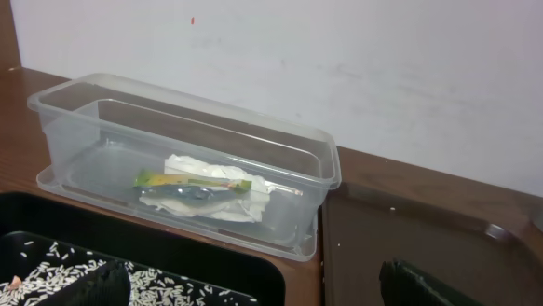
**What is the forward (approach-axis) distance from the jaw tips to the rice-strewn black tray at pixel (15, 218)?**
16.0 centimeters

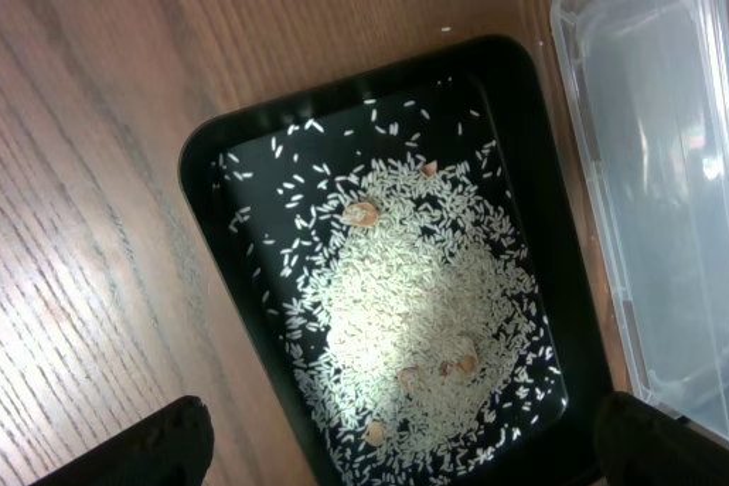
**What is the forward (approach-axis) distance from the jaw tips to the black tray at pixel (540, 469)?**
15.3 centimeters

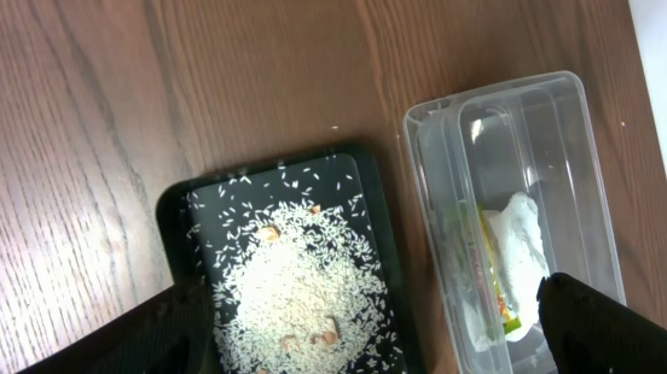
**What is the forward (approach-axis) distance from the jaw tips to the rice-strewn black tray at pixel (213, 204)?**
23.2 centimeters

